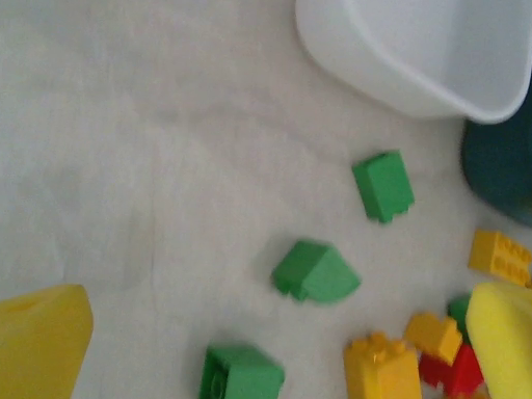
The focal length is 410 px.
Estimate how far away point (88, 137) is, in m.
0.20
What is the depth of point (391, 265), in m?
0.28
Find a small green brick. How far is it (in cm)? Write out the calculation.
Pixel: (381, 180)
Edge pixels: (374, 155), (393, 216)
Apparent span = √((393 - 374)² + (216 - 155)²) = 64 px
Actual span ≈ 4.1 cm
Depth = focal length · actual span / apparent span = 410 · 4.1 / 64 = 26.3 cm
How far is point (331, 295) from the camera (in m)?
0.22
